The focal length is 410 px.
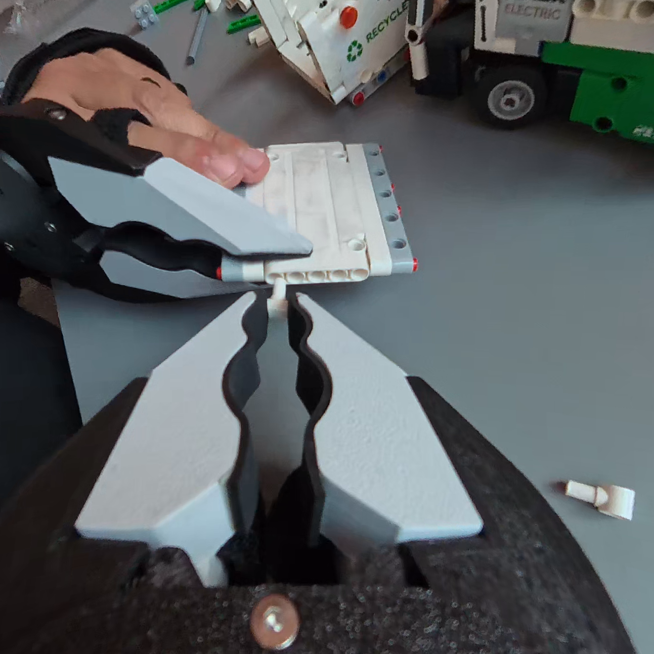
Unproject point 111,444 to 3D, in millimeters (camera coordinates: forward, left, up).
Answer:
(72, 42, -23)

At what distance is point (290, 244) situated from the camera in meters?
0.151

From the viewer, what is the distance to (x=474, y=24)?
16.8 cm

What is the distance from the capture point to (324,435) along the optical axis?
0.261 feet

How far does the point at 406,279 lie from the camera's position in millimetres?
182

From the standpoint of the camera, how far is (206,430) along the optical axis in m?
0.078

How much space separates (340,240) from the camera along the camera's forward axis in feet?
0.533

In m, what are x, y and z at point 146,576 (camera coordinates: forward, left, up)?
(0.055, 0.027, -0.037)

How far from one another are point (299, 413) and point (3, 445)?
0.151 meters

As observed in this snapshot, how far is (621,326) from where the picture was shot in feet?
0.500

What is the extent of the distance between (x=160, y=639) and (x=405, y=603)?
0.030m

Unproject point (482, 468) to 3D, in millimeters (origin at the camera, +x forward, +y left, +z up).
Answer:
(76, -27, -26)

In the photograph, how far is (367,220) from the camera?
0.170 metres

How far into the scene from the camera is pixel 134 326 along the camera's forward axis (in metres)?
0.214
